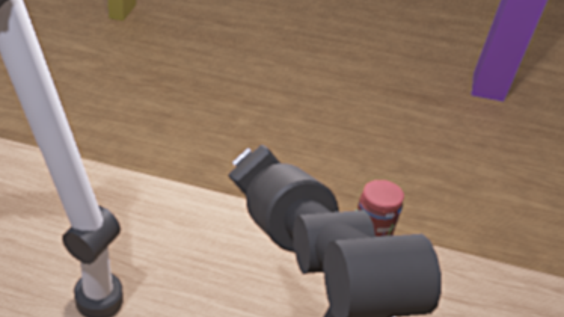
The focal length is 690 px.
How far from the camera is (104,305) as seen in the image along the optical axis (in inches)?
38.72

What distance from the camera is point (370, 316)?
0.43 m

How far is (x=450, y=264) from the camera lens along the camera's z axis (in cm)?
117.8

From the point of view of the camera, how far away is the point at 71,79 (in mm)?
2797

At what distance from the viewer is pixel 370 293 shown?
16.50 inches

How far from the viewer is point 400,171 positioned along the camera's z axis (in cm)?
257.5
